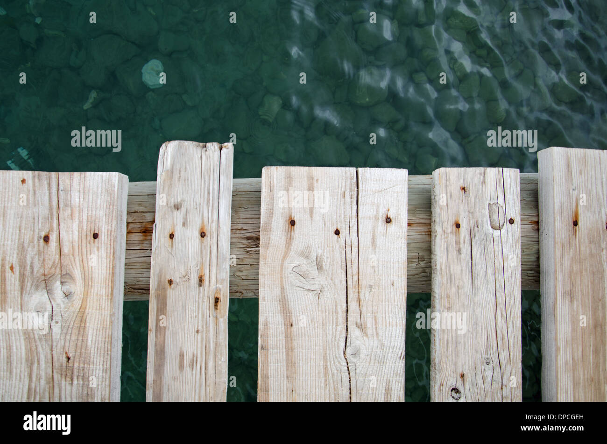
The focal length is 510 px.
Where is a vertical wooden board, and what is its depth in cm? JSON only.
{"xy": [190, 273], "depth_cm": 67.4}
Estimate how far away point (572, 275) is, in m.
0.695
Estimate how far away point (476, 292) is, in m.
0.685
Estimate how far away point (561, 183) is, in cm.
70.0
